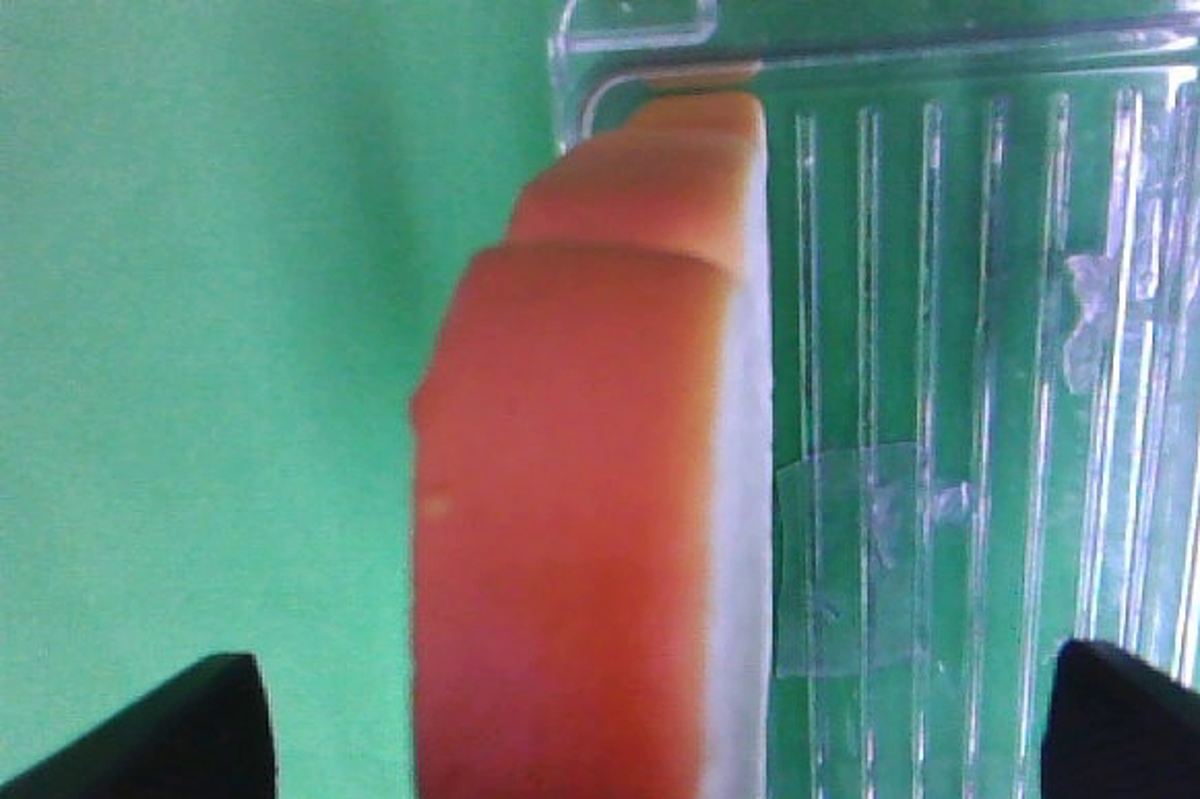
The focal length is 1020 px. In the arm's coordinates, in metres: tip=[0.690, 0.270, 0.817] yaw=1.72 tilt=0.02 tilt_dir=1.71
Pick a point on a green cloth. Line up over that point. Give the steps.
Green cloth: pixel (250, 190)
Where the gripper would land: (642, 458)
Error right in the image ≈ -0.070 m
Error up in the image ≈ 0.049 m
Image right, in the arm's axes = (cos(yaw), sin(yaw)) = (cos(1.72), sin(1.72)) = (-0.149, 0.989)
Image up, in the arm's axes = (-sin(yaw), cos(yaw)) = (-0.989, -0.149)
Move = error right * image right + error up * image up = -0.070 * (-0.149, 0.989) + 0.049 * (-0.989, -0.149) = (-0.038, -0.077) m
Target = tip + move = (0.690, 0.270) + (-0.038, -0.077) = (0.652, 0.193) m
Length of the move = sqrt((-0.038)^2 + (-0.077)^2) = 0.086 m
Already lined up (within 0.02 m)? 0.086 >= 0.02, so no
